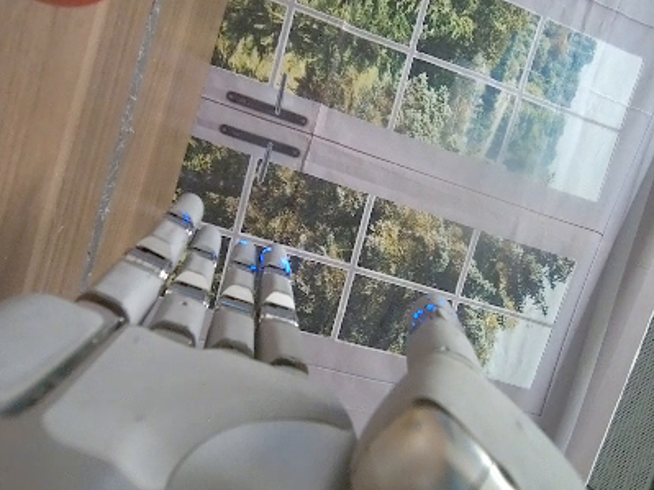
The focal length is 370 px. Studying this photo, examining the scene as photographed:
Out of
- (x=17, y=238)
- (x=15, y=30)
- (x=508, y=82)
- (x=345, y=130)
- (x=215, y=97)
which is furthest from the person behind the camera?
(x=508, y=82)

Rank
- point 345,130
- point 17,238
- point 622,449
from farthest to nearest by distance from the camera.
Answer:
point 622,449, point 345,130, point 17,238

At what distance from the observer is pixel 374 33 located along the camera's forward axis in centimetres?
58.5

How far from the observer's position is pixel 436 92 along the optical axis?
61.3cm

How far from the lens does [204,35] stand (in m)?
0.448

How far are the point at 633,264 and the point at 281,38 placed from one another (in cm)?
70.7

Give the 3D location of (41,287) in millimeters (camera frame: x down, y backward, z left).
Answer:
(25, -217, 181)

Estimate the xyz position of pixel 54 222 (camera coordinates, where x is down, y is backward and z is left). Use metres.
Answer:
(-0.013, -0.211, 0.167)

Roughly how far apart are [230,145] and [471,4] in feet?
1.407

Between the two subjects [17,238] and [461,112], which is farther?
[461,112]

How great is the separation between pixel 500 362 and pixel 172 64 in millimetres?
676

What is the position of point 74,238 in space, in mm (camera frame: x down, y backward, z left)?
(-4, -244, 178)

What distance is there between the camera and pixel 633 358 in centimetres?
71.2

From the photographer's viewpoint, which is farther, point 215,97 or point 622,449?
point 622,449

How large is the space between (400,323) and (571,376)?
352 millimetres

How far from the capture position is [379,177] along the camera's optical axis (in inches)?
23.84

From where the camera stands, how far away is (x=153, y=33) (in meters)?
0.289

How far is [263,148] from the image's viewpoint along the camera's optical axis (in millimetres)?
559

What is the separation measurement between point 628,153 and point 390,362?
1.746 feet

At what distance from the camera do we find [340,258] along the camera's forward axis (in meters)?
0.602

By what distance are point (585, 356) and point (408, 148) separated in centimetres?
49.1

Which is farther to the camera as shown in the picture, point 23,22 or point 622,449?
point 622,449

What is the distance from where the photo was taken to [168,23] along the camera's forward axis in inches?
12.36
